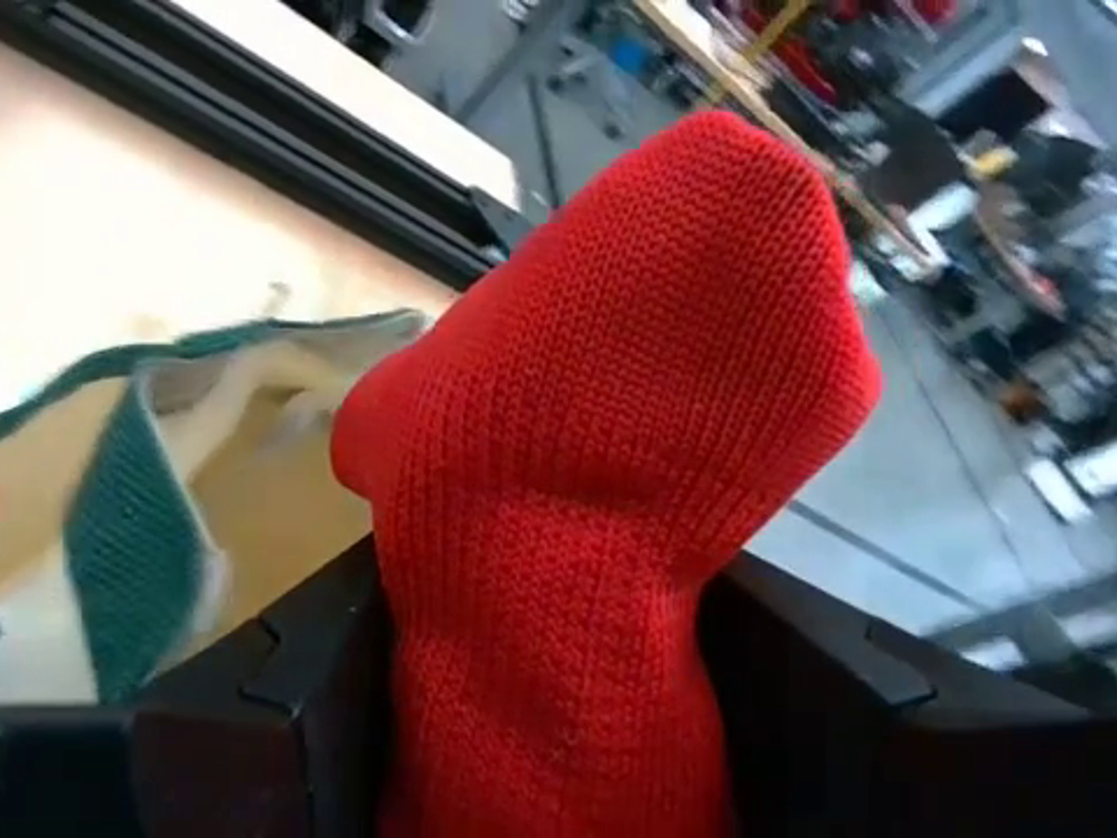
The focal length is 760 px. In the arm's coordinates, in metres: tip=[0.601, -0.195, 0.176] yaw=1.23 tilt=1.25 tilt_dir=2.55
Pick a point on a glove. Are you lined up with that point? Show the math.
Glove: pixel (615, 466)
Spot straight below the gripper: (128, 837)
Error right in the image: about -0.017 m (measured in the arm's xy plane; from this camera angle, the point appears right of the landing spot)
Error up in the image: about -0.015 m (measured in the arm's xy plane; from this camera angle, the point appears above the landing spot)
Image right, in the arm's axes = (cos(yaw), sin(yaw)) = (cos(1.23), sin(1.23)) = (0.334, 0.942)
Image up, in the arm's axes = (-sin(yaw), cos(yaw)) = (-0.942, 0.334)
Move = error right * image right + error up * image up = -0.017 * (0.334, 0.942) + (-0.015) * (-0.942, 0.334) = (0.008, -0.021) m
Target = tip + move = (0.601, -0.195) + (0.008, -0.021) = (0.609, -0.216) m
Distance to move = sqrt(0.008^2 + (-0.021)^2) = 0.022 m
Lined up (within 0.02 m)? 0.022 >= 0.02, so no
